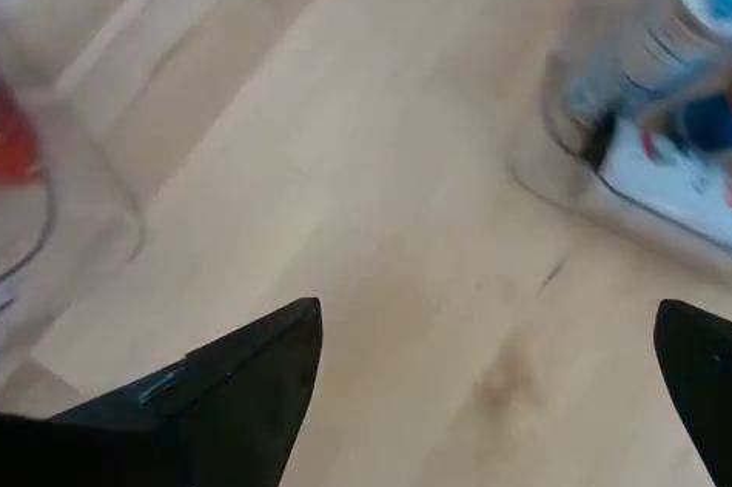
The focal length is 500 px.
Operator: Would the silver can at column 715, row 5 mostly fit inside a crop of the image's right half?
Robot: Yes.
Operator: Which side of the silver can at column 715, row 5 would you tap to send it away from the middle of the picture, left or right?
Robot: Left.
